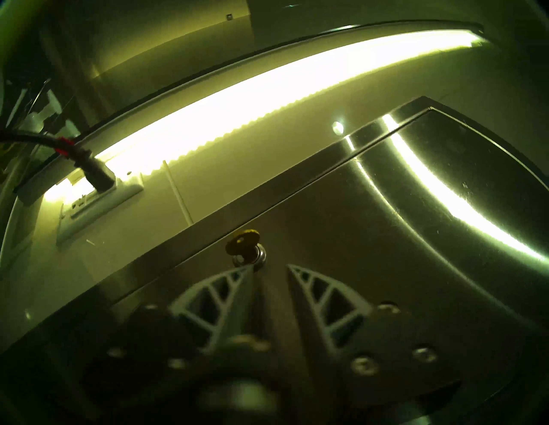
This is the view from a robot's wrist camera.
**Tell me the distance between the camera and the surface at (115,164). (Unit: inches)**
10

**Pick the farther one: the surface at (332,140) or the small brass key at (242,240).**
surface at (332,140)

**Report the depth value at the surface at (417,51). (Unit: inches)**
13

